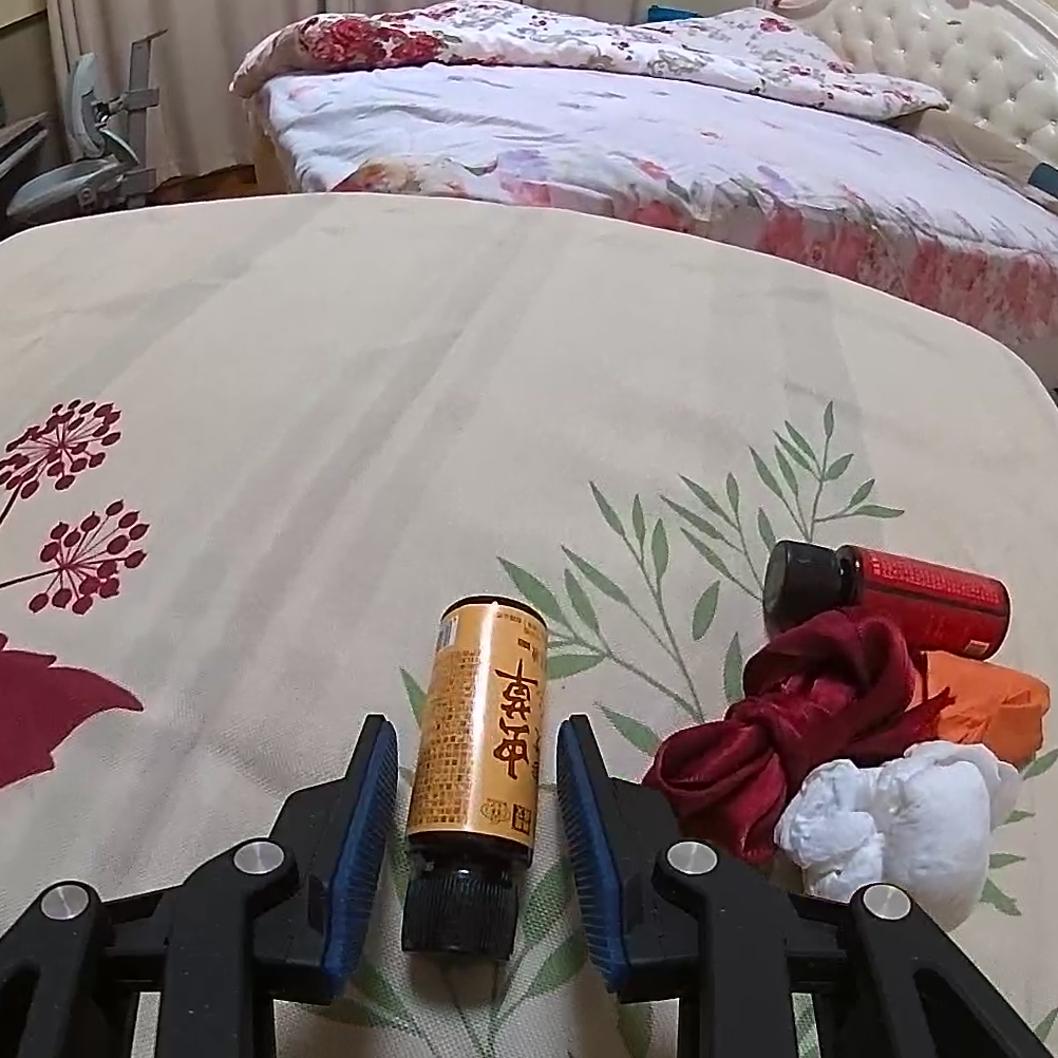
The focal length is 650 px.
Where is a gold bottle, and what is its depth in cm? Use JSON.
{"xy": [483, 676], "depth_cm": 11.6}
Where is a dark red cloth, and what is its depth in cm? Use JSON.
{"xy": [805, 707], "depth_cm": 11.9}
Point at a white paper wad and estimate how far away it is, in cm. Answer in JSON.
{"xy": [900, 824], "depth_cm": 9.1}
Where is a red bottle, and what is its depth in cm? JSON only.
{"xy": [915, 597], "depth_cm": 13.6}
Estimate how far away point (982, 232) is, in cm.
61.3
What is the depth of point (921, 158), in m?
0.85
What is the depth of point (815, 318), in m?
0.26
